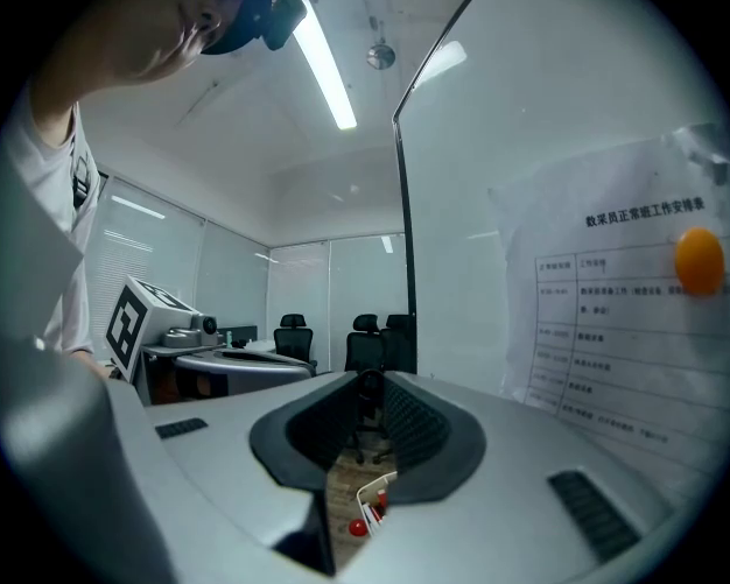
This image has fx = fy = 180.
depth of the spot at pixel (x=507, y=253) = 12 centimetres
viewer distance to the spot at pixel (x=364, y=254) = 243 centimetres
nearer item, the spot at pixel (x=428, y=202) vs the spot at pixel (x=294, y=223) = the spot at pixel (x=428, y=202)
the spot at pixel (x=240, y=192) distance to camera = 210 centimetres
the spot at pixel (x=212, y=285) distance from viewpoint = 181 centimetres
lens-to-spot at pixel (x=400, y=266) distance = 231 centimetres
